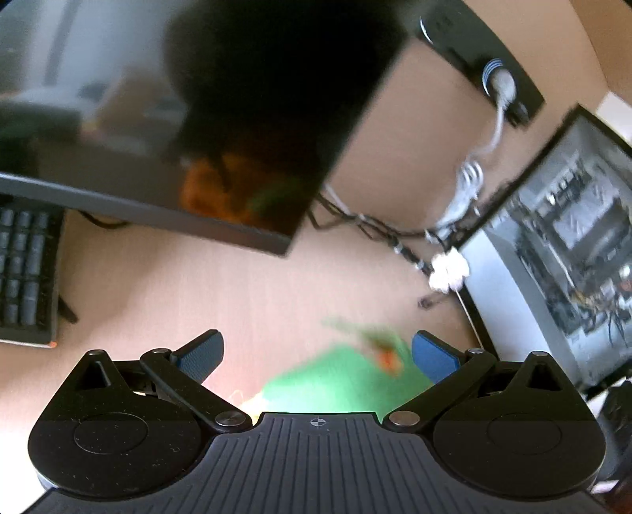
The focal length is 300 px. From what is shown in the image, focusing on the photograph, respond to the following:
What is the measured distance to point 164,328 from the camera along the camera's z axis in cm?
21.0

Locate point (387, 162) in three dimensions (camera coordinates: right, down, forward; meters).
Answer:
(0.102, -0.146, 0.403)

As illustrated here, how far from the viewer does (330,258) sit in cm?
37.4

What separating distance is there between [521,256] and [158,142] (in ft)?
1.616

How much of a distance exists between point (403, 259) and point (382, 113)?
23.3cm

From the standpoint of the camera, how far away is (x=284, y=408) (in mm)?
220

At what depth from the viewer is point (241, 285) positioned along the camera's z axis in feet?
0.919

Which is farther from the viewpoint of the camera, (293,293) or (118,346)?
(293,293)

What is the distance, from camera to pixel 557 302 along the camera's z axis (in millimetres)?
315

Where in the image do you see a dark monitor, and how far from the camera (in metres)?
(170,119), 0.135 metres

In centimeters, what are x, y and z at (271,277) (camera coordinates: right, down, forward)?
(-4.6, 1.4, 30.5)

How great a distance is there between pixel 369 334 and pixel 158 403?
0.935 ft

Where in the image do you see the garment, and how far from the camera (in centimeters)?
(348, 380), 26.9 centimeters

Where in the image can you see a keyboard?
(26,273)

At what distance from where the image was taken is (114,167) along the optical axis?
0.140 metres

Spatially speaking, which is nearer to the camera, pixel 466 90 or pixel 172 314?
pixel 172 314

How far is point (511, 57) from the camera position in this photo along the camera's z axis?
0.277m

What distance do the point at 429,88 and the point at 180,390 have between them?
1.344 feet

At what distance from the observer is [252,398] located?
0.211m

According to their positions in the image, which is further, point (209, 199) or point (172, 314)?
point (172, 314)
